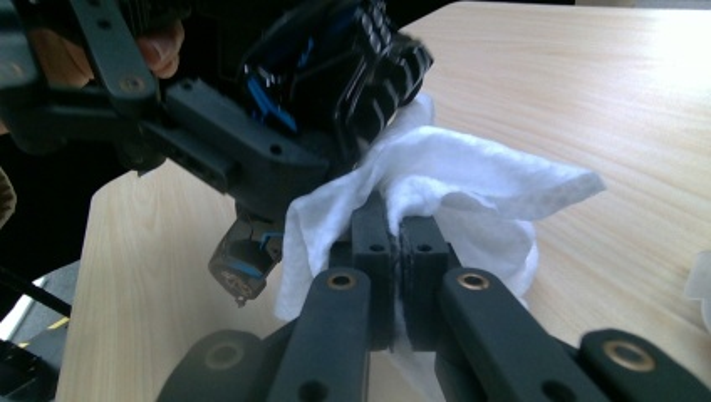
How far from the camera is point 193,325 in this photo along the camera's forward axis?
238mm

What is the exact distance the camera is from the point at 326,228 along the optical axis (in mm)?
86

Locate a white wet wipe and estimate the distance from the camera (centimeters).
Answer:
(470,180), 9.9 centimeters

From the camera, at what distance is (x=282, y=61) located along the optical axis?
83 millimetres

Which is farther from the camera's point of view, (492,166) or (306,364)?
(492,166)

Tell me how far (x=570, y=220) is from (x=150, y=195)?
1.317ft

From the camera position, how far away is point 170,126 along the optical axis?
0.282ft

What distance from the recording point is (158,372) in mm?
218

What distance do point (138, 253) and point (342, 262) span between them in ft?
1.01

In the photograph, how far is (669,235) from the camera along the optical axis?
7.23 inches

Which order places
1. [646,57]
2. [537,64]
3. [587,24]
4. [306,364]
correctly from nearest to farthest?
[306,364]
[646,57]
[537,64]
[587,24]

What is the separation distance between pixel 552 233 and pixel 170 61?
0.21 meters

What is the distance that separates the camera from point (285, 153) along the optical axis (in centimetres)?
8.1

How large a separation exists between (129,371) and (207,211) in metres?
0.15

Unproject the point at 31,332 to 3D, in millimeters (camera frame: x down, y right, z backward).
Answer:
(479, -1171, -1312)

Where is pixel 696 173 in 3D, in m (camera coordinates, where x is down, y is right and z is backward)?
(-0.015, 0.195, -0.206)

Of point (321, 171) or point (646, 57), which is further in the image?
point (646, 57)

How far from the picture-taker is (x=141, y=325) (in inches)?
9.92
